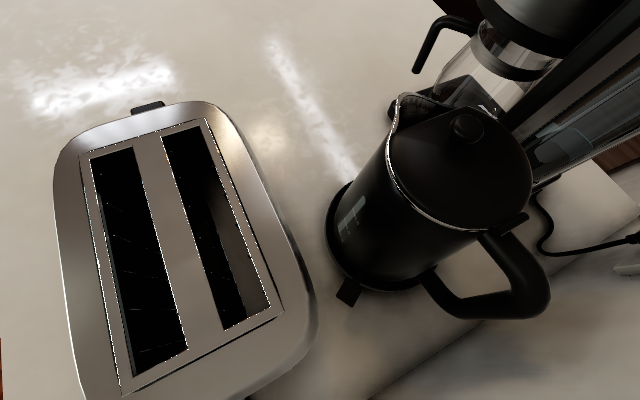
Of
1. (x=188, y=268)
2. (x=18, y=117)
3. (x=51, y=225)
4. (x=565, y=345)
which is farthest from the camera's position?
(x=18, y=117)

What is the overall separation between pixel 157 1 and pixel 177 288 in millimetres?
707

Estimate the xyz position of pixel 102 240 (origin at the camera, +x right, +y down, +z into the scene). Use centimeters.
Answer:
(-15.6, 2.9, 18.2)

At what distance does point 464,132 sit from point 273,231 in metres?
0.159

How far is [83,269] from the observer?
0.175 m

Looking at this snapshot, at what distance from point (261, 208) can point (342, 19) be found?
1.981 feet

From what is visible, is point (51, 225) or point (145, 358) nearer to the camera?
point (145, 358)

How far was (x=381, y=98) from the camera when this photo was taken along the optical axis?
1.694 ft

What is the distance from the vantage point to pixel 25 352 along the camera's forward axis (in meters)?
0.307

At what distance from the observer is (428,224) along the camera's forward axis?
19.7 centimetres

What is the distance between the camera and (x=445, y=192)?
0.186 meters

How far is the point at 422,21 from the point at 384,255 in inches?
25.27

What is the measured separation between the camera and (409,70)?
556 millimetres

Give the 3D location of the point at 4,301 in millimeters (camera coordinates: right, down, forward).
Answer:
(-405, 130, 326)

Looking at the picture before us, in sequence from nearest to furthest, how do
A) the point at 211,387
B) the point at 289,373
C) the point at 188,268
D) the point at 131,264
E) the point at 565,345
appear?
the point at 211,387 < the point at 188,268 < the point at 131,264 < the point at 565,345 < the point at 289,373

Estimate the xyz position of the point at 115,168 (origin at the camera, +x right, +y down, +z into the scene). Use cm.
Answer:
(-18.3, -2.8, 22.7)

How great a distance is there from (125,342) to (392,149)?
0.226 meters

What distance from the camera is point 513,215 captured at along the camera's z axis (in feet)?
0.615

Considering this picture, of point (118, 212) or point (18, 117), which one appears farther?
point (18, 117)

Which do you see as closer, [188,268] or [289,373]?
[188,268]

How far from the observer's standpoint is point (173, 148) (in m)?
0.237

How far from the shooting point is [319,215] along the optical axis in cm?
40.7

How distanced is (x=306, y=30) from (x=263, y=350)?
639mm
